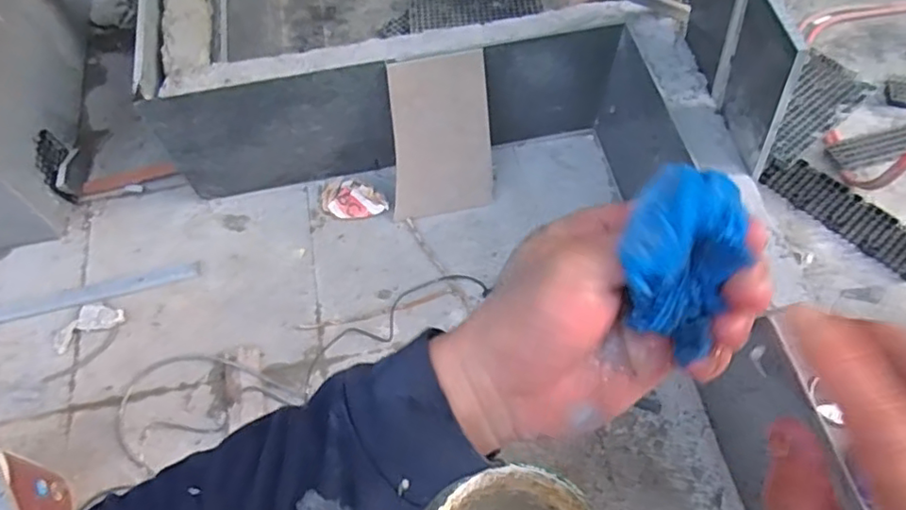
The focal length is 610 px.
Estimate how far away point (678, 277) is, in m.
0.211
